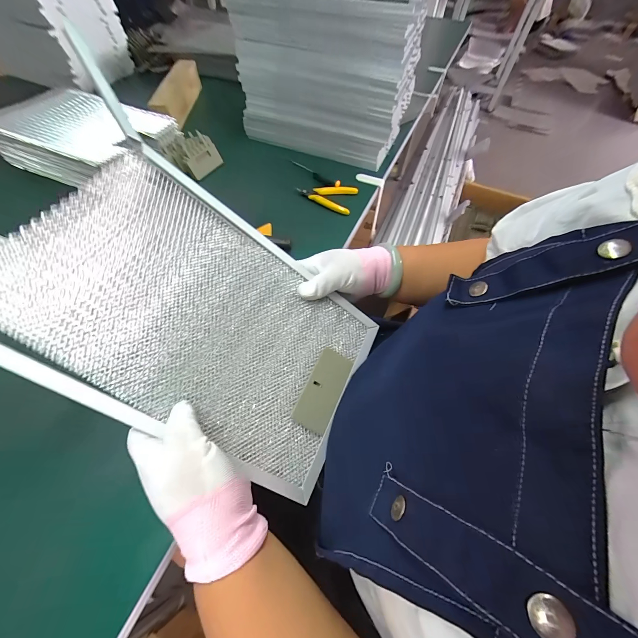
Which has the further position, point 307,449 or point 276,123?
point 276,123

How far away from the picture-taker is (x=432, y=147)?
93.2 cm

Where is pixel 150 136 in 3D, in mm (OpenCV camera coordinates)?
(-340, -367, 574)

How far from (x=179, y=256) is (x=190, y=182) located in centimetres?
8.4

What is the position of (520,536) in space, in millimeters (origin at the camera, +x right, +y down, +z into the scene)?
(96, 103, 135)

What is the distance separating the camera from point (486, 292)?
0.749 ft

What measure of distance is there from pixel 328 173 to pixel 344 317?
17.15 inches

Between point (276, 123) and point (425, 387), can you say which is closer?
point (425, 387)

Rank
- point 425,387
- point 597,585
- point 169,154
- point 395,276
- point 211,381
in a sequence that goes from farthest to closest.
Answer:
point 169,154, point 395,276, point 211,381, point 425,387, point 597,585

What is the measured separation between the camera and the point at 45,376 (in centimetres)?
21.8

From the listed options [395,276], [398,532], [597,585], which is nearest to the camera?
[597,585]

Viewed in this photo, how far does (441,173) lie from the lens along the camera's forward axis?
2.771ft

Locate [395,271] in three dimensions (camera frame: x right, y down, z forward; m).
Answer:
(0.097, -0.060, 0.364)

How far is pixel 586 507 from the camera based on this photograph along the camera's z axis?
0.413 ft

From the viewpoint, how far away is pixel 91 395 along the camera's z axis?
0.738 ft

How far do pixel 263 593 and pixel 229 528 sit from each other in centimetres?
6.4

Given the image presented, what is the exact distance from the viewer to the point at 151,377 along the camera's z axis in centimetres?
26.3

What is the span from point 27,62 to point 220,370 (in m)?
1.26

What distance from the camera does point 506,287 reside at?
215 millimetres

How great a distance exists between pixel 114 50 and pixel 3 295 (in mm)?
963

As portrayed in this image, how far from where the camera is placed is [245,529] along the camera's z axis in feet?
0.68

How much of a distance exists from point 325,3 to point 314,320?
1.672 feet

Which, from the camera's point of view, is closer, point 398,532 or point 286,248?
point 398,532
